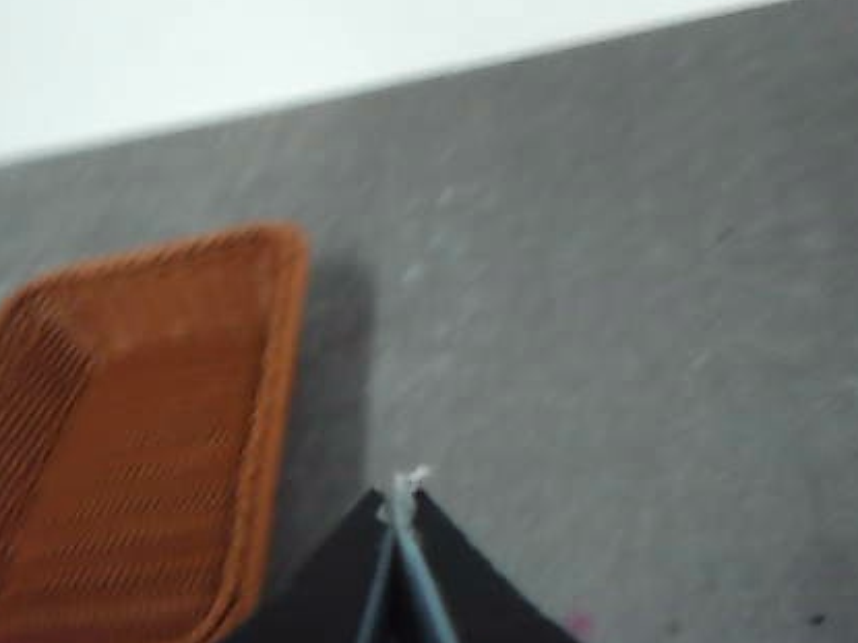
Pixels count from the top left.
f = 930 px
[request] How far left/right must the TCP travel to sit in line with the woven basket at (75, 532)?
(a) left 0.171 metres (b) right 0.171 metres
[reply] (a) left 0.171 metres
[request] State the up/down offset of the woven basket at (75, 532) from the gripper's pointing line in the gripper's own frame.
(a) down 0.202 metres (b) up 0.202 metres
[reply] (a) down 0.202 metres
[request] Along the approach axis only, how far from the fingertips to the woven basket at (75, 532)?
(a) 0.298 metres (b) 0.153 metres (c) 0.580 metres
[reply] (a) 0.298 metres
